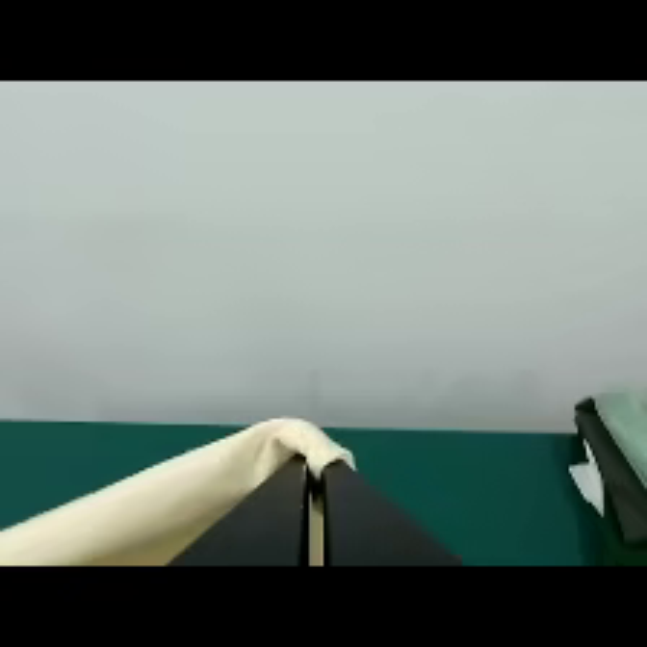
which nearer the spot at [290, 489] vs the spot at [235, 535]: The spot at [235, 535].
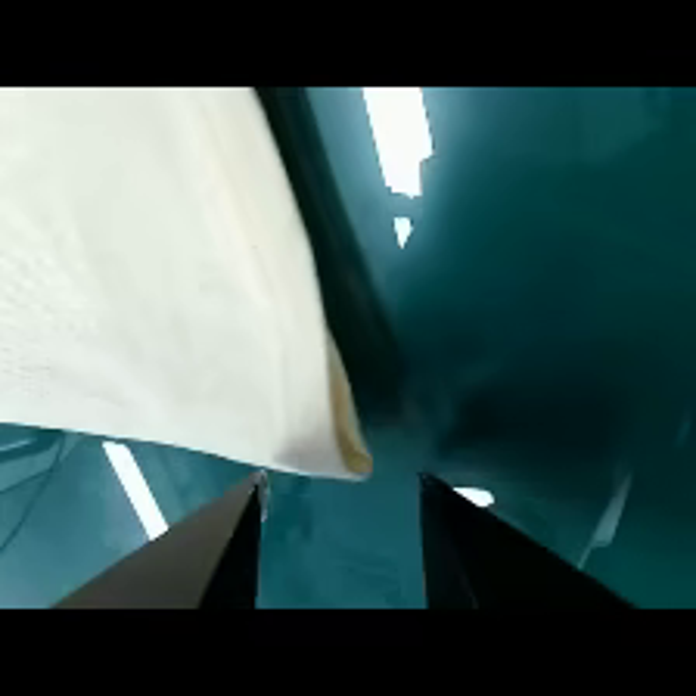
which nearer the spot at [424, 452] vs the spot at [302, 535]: The spot at [424, 452].
